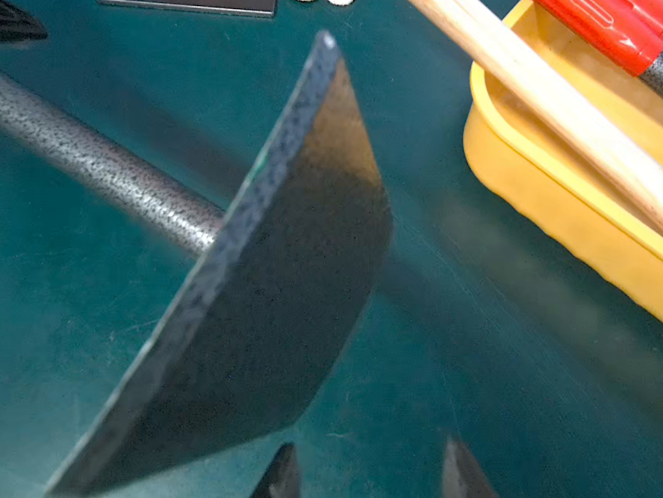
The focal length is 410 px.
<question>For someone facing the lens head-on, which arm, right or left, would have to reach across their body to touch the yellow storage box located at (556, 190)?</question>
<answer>right</answer>
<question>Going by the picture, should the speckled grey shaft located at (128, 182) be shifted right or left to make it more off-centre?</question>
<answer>left</answer>
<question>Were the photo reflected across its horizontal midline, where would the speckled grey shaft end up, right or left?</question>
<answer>left</answer>
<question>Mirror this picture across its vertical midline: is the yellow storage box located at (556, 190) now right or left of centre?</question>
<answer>left</answer>
